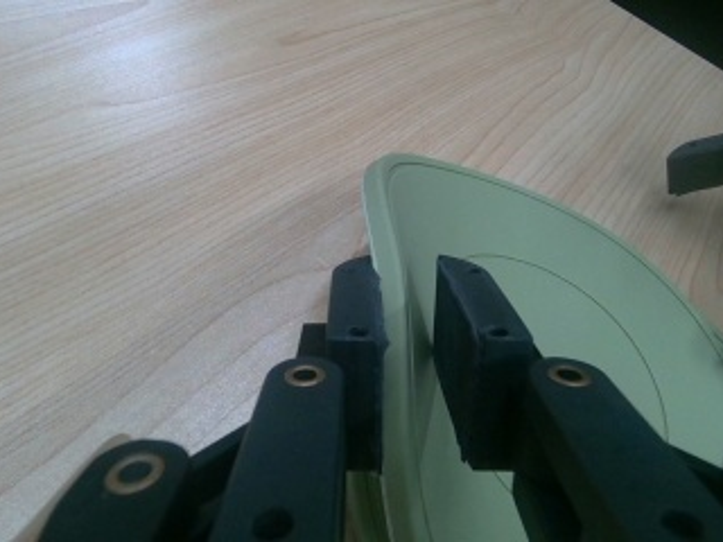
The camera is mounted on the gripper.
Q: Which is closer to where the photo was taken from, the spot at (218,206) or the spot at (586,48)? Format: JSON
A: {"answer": "spot at (218,206)"}
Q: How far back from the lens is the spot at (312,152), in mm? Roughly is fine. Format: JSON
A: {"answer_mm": 196}
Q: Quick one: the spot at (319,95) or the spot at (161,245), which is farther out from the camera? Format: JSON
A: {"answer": "spot at (319,95)"}
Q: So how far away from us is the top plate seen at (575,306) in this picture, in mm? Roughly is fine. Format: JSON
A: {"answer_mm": 173}
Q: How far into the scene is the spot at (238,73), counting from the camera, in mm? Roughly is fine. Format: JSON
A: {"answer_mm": 211}
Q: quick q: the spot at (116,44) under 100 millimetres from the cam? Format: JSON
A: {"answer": false}
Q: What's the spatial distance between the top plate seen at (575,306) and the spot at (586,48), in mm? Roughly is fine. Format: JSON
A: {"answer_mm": 221}
